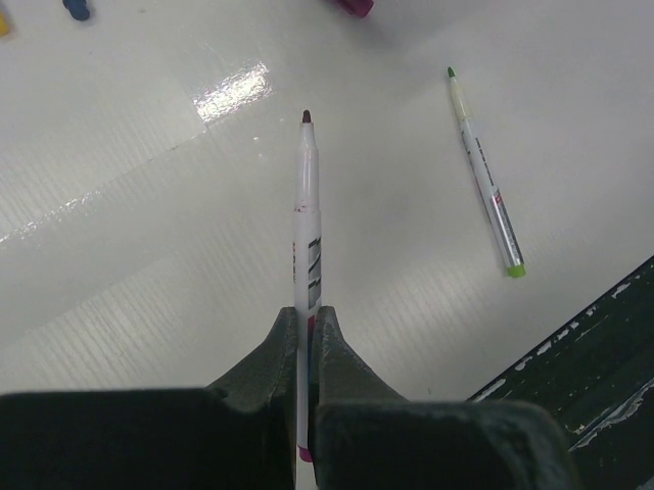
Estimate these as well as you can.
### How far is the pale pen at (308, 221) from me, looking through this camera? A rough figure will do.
131 mm

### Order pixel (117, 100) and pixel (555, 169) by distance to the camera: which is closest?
Pixel (117, 100)

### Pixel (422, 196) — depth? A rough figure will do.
238 mm

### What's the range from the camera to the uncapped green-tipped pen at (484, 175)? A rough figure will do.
240 mm

